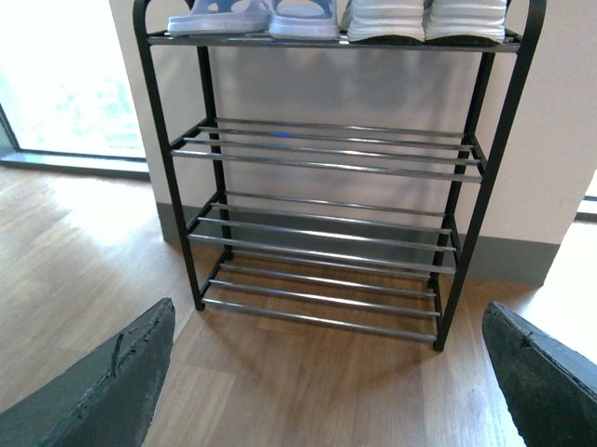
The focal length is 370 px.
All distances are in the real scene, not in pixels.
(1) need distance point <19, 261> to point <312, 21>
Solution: 991 mm
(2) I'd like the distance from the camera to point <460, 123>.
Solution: 684 mm
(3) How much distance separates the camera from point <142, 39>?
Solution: 510 mm
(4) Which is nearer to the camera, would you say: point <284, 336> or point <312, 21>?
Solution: point <312, 21>
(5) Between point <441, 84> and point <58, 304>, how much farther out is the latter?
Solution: 188 mm
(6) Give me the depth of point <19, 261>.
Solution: 984 mm
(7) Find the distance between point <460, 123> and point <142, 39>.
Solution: 549 mm
